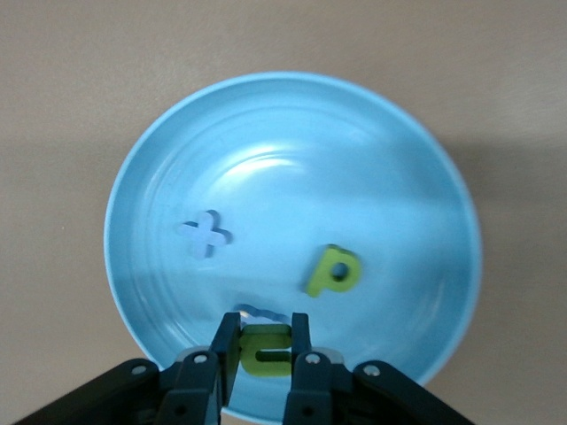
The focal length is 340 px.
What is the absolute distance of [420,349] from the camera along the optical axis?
7.47 inches

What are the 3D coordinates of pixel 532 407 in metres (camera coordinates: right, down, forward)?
(0.151, 0.118, 0.210)

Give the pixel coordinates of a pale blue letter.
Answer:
(260, 318)

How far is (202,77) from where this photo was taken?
0.191 metres

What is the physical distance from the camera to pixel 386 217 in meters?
0.190

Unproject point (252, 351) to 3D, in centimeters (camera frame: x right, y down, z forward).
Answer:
(-1.4, 5.9, 14.8)

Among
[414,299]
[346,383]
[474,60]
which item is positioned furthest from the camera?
[414,299]

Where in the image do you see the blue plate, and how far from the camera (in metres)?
[292,133], 0.186 metres

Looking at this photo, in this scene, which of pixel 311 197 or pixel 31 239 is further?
pixel 31 239

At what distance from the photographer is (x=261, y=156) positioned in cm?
19.2

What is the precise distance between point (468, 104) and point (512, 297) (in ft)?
0.370

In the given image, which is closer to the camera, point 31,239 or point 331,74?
point 331,74

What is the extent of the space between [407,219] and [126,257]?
0.162 m

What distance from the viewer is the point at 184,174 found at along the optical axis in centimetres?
19.7

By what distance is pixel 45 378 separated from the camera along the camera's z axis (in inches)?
10.07

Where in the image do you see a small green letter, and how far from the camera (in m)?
(266,350), 0.152 m

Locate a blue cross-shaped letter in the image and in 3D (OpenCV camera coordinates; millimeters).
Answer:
[206,235], at (-47, 12, 203)

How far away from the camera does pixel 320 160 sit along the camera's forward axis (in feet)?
0.618

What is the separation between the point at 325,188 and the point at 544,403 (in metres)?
0.189

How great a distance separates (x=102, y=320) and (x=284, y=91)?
0.197 meters

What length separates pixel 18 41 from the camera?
19.9cm
